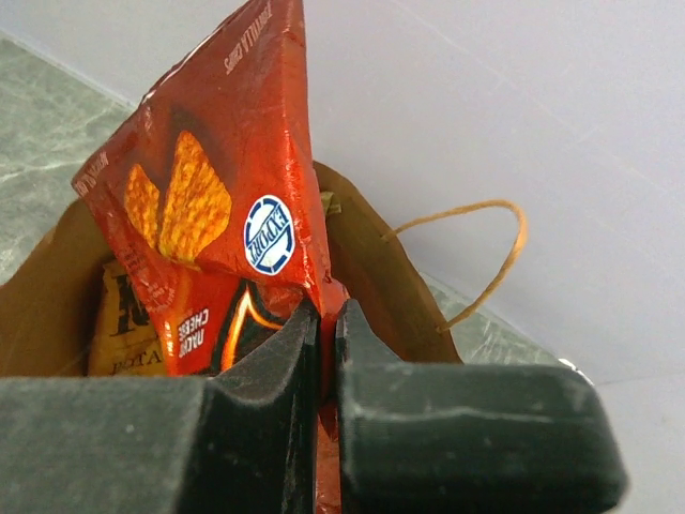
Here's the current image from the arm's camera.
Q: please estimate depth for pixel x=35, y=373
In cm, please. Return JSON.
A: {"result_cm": 29.9}
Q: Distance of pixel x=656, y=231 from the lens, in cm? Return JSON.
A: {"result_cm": 41.3}
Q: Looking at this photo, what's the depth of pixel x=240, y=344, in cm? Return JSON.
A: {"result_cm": 17.4}
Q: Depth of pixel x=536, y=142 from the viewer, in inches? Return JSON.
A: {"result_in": 15.3}
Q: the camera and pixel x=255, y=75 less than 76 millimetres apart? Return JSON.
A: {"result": false}
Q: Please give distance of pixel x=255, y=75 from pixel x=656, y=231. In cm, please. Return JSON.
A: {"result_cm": 43.2}
